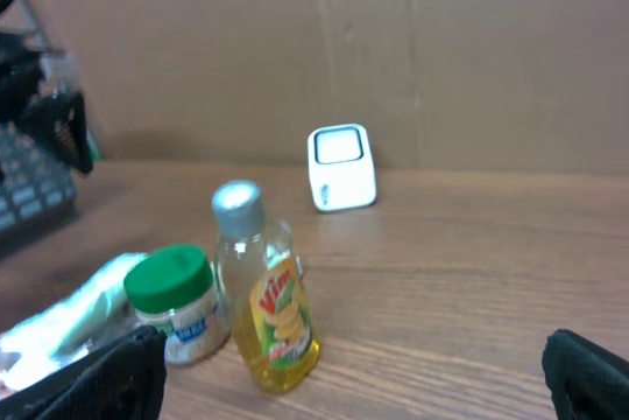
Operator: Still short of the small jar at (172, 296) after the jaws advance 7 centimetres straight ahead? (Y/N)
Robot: Y
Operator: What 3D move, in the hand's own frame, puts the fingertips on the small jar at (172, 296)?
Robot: 6.0 inches left / 4.6 inches down / 6.6 inches forward
